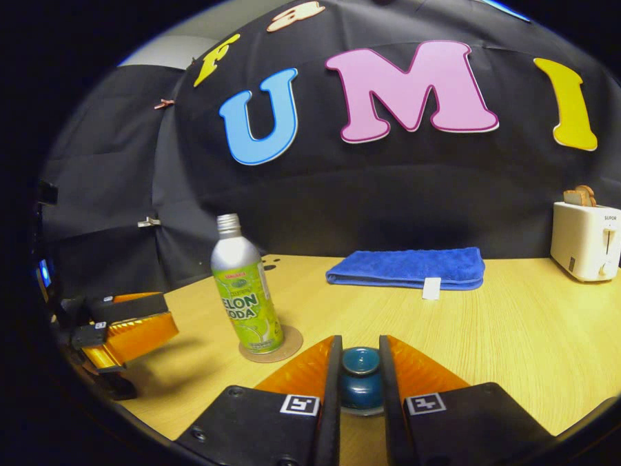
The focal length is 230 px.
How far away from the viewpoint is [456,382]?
0.06m

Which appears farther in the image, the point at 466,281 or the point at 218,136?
the point at 218,136

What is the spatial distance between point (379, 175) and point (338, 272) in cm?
28.6

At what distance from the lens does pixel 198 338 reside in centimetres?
30.5

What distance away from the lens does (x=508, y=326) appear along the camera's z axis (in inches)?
7.07

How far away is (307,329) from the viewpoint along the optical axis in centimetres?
31.4

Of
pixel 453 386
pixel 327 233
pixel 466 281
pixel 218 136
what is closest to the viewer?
pixel 453 386

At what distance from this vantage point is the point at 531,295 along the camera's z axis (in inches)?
8.43

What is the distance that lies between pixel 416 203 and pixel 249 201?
563 millimetres

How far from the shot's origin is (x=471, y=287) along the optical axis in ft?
1.04

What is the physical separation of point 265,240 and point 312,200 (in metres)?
0.30

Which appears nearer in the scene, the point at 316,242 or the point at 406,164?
the point at 406,164

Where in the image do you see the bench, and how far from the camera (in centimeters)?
[522,333], 15.0 centimeters

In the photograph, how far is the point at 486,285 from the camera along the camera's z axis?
1.015ft

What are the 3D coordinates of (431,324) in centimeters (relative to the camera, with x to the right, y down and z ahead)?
(16.8, 15.1, 25.5)

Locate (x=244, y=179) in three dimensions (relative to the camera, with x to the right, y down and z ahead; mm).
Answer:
(-241, -212, 738)

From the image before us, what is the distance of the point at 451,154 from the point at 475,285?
0.33m

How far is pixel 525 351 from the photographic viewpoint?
0.12 meters
